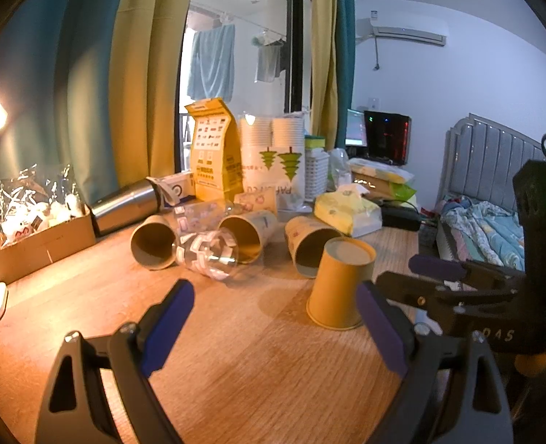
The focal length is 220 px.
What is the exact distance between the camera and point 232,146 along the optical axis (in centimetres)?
48.3

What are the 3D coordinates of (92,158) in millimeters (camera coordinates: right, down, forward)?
(-371, -133, 334)

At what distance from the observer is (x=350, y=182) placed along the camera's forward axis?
22.68 inches

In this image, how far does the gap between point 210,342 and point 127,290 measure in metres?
0.144

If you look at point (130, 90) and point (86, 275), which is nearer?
point (86, 275)

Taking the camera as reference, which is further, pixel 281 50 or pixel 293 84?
pixel 281 50

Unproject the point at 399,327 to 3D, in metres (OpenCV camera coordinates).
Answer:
(0.048, 0.040, 0.068)

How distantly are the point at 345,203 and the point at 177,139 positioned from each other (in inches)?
18.37

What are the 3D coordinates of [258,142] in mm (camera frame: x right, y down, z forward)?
(-32, -171, 460)

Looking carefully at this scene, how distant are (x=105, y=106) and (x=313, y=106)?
1.059 m

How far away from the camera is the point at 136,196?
0.410 meters

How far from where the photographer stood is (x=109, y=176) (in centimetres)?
38.6

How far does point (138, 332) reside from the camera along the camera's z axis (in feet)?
0.219

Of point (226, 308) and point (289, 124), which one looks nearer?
point (226, 308)

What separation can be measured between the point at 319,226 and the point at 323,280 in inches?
3.79

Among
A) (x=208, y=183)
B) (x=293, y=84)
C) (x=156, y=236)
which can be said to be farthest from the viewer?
(x=293, y=84)

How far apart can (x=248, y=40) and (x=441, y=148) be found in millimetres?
2106

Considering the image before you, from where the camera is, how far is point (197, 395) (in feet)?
0.429

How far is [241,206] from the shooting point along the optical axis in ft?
1.418

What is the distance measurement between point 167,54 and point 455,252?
1.703 m

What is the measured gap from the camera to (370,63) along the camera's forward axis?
1.717 metres

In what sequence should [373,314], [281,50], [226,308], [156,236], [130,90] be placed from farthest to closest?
[281,50] → [130,90] → [156,236] → [226,308] → [373,314]

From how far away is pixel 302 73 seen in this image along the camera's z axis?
45.33 inches
